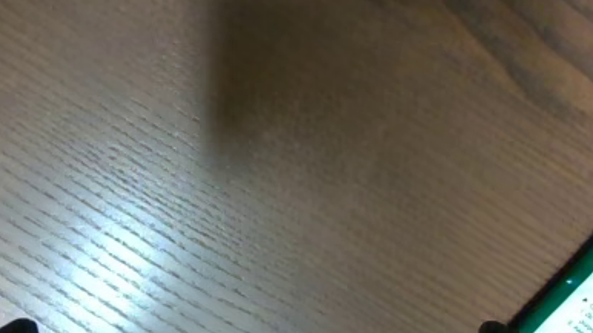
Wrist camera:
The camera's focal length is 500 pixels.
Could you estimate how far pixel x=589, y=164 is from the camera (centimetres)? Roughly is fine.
It's roughly 21 cm from the lens.
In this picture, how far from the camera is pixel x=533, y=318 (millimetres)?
Maybe 211 mm.
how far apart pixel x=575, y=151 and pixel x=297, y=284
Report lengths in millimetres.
Approximately 122 mm.
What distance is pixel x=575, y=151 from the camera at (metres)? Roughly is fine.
The depth is 0.21 m.
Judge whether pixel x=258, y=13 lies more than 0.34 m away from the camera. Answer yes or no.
No.
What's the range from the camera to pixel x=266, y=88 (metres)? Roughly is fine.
About 0.19 m from the camera.
